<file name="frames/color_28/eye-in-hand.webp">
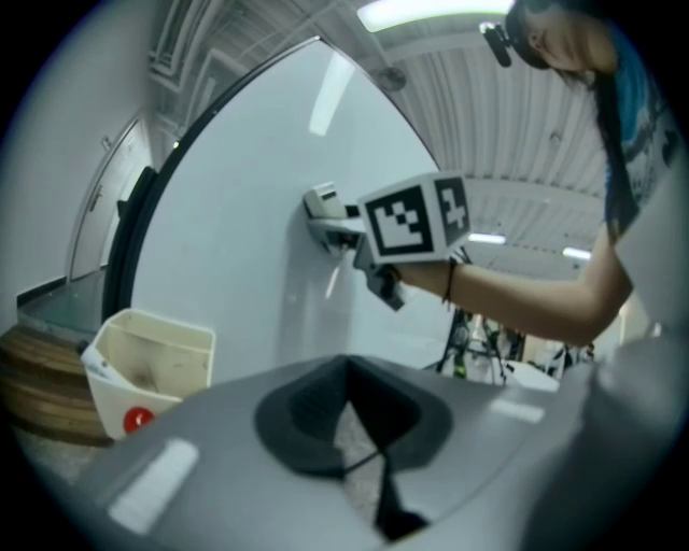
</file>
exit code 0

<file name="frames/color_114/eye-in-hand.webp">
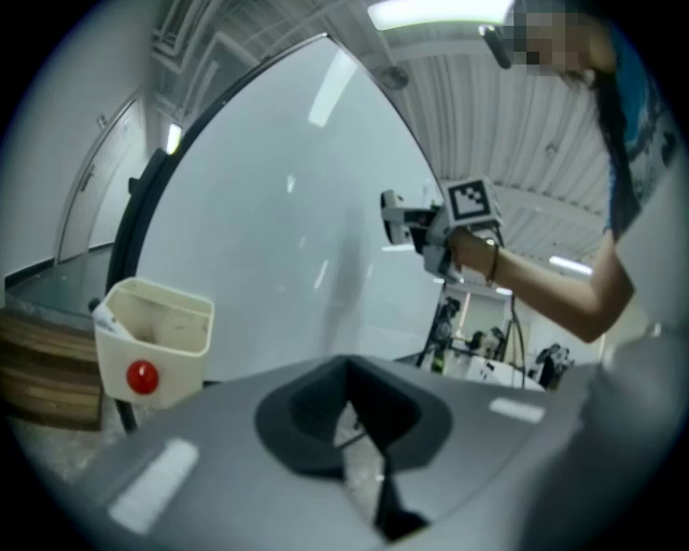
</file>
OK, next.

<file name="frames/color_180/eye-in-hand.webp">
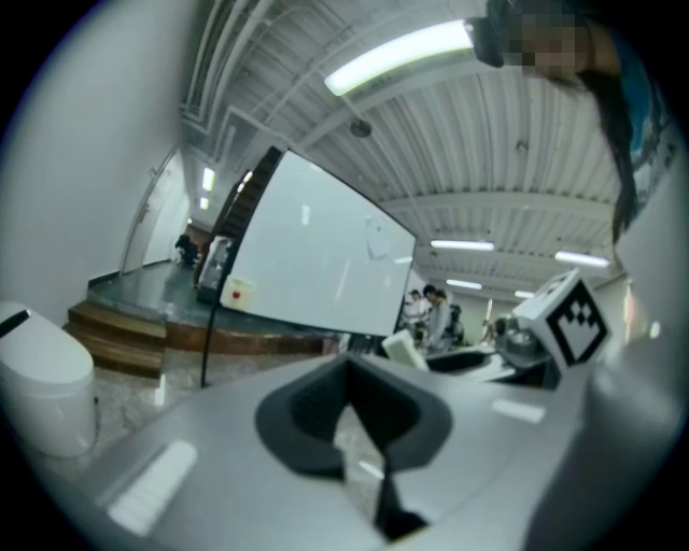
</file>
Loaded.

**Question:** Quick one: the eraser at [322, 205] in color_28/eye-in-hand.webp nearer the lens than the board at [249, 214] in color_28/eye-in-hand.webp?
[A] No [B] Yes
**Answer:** A

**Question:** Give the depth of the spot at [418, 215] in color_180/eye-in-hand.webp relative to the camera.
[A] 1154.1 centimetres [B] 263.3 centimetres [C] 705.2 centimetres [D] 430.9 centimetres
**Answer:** B

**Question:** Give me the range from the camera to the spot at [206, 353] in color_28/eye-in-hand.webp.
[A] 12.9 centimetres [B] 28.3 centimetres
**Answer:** A

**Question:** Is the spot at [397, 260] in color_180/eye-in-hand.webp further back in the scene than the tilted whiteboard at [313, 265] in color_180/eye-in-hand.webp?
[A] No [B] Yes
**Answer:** B

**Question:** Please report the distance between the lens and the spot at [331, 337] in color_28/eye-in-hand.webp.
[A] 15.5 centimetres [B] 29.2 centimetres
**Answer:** B

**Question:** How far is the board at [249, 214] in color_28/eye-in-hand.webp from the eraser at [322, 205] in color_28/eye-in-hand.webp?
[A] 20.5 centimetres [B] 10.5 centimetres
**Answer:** B

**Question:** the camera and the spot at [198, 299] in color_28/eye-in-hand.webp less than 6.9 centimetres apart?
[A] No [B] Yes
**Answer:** A

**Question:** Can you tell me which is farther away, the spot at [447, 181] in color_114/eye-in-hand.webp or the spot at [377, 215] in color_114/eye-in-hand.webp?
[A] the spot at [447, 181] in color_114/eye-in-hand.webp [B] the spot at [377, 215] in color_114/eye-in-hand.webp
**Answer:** A

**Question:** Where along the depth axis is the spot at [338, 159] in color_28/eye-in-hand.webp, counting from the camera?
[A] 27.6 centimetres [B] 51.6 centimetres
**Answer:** A

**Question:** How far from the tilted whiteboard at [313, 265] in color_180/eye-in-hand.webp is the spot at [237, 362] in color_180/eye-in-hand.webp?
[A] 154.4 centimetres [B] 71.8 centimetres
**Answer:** A

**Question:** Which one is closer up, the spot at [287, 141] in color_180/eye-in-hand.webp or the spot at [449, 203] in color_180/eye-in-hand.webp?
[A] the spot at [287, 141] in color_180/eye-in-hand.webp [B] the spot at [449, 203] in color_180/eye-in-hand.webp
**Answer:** A

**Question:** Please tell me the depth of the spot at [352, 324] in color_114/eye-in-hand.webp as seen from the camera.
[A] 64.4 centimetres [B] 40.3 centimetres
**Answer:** B

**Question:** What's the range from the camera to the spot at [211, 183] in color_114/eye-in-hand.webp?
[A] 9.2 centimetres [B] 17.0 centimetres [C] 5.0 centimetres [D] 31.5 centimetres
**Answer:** B

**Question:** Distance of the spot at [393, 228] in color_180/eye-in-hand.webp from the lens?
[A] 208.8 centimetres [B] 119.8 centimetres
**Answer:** B

